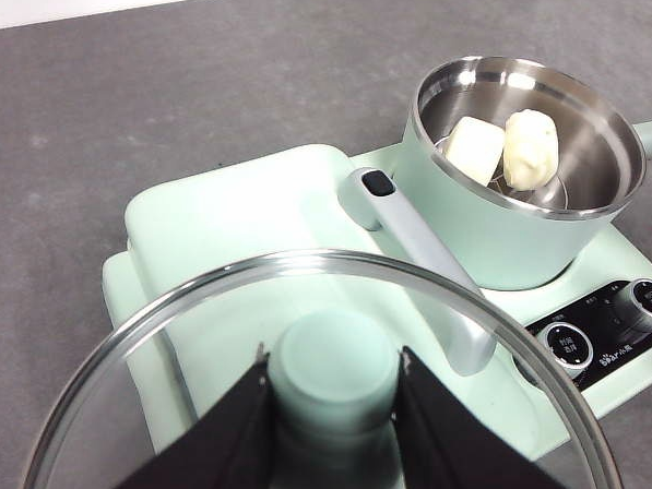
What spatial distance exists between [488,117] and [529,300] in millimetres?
149

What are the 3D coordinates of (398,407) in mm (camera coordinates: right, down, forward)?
(15, 33, 100)

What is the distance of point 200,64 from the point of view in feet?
1.84

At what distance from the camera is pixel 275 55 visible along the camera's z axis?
1.933 ft

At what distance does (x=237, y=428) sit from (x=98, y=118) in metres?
0.48

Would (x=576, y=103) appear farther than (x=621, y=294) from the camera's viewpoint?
Yes

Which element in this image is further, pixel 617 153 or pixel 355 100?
pixel 355 100

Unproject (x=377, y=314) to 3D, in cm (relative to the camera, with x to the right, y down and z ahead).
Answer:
(3.0, 4.2, 29.2)

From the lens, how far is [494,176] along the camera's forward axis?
358 millimetres

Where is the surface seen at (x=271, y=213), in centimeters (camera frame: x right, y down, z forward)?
(-3.6, -2.1, 33.1)

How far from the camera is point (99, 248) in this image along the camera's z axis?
1.323 ft

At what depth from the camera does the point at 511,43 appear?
2.171 feet

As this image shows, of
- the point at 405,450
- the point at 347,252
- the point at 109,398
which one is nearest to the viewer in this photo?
the point at 405,450

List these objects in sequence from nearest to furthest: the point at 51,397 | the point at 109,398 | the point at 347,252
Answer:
the point at 347,252, the point at 109,398, the point at 51,397

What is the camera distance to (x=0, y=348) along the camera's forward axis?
34.6cm

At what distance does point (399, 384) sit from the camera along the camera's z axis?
0.331 ft

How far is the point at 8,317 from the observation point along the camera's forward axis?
360mm

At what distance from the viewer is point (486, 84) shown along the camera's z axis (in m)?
0.38

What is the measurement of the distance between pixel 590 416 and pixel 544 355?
0.076 ft

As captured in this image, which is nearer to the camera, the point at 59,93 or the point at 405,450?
the point at 405,450

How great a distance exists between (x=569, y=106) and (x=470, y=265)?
0.15 m

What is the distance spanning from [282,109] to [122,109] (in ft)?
0.52

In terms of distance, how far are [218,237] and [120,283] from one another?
63 mm
